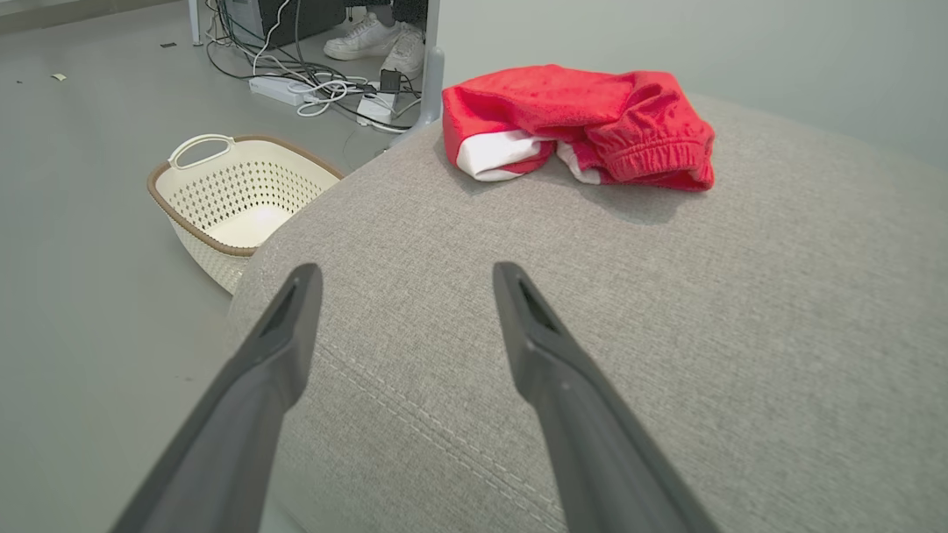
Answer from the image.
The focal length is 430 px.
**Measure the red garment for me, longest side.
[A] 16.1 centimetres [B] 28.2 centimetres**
[A]

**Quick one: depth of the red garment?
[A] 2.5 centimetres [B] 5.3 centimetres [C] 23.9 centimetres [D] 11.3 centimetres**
[C]

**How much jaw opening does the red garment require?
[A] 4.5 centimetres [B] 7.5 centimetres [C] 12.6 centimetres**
[B]

